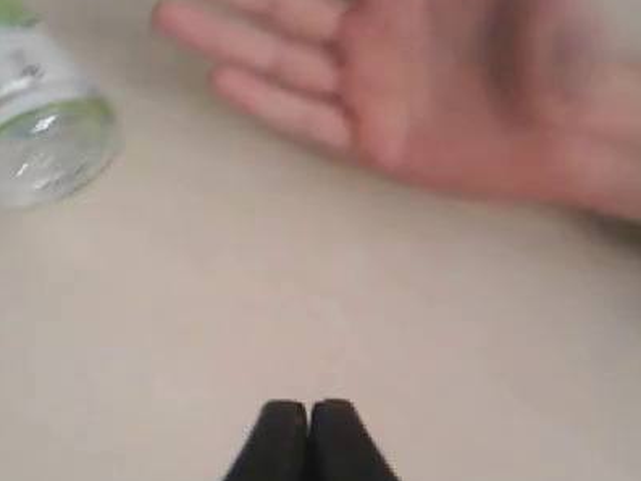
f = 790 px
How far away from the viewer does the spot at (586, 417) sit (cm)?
Roughly 32.4 centimetres
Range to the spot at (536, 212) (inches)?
Roughly 13.9 inches
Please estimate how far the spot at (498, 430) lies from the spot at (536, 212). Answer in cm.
Roughly 9.6 centimetres
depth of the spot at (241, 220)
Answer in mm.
Roughly 352 millimetres
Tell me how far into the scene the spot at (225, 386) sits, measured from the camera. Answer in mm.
Roughly 329 millimetres
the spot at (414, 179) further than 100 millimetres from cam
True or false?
True
